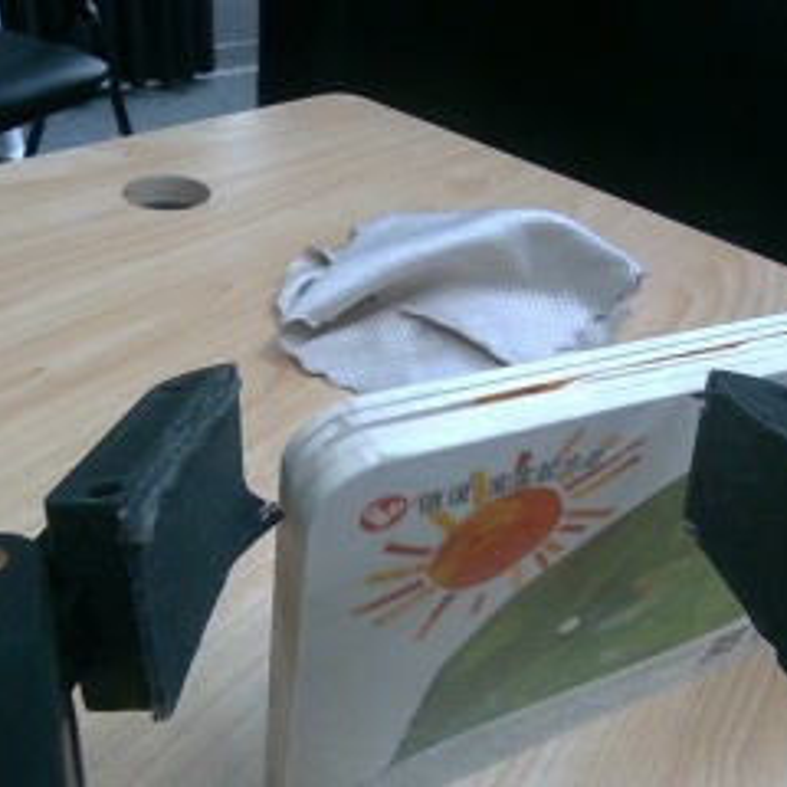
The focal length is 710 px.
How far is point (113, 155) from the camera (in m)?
0.447
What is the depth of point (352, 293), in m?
0.302
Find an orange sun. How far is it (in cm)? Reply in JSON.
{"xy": [516, 523], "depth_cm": 9.9}
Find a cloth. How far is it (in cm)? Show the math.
Location: (454, 293)
Endpoints: (283, 320), (628, 259)
Apparent size = sqrt((628 - 283)**2 + (320 - 259)**2) = 350 px
Physical size ~ 15.9 cm
Distance from the camera = focal length * physical size / apparent size = 710 * 15.9 / 350 = 32.3 cm
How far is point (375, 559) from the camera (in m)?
0.091
